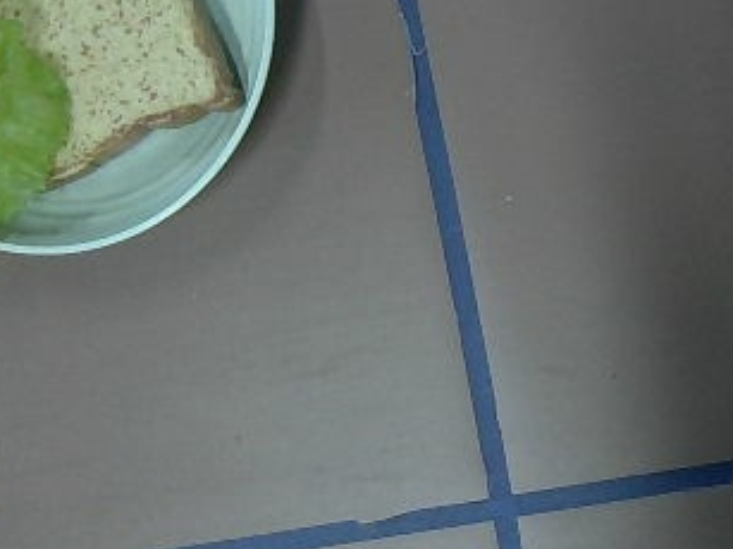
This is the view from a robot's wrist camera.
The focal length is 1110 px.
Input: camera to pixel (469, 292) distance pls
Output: 18.6 in
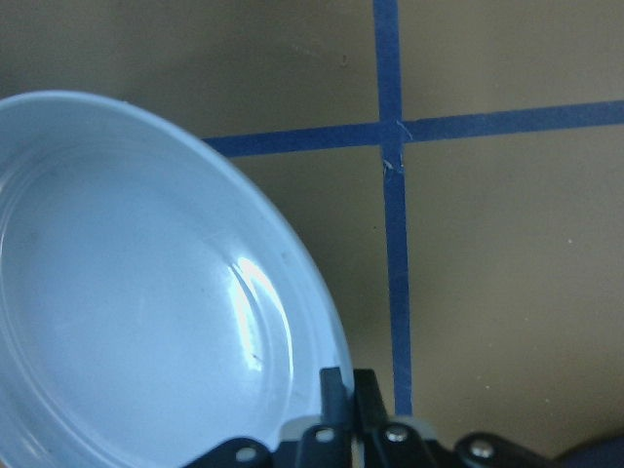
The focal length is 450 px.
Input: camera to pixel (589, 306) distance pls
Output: 8.8 in
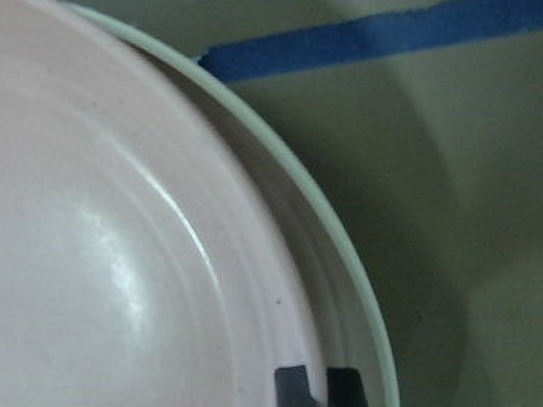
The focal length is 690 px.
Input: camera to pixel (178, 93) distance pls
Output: 5.7 in
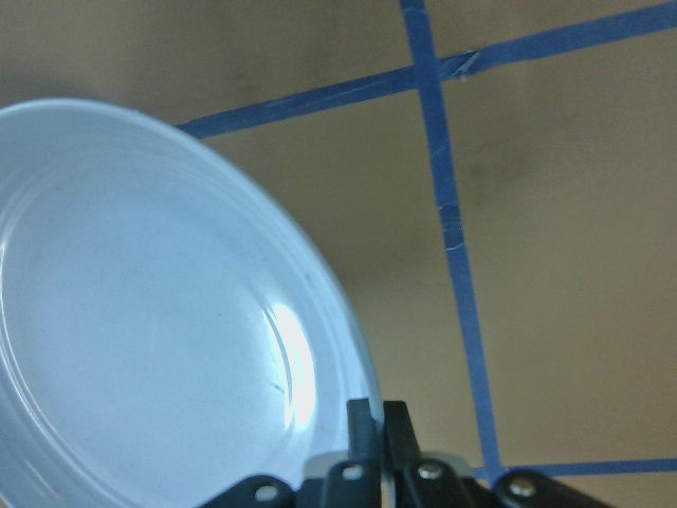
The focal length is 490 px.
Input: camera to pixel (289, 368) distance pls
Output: 6.6 in
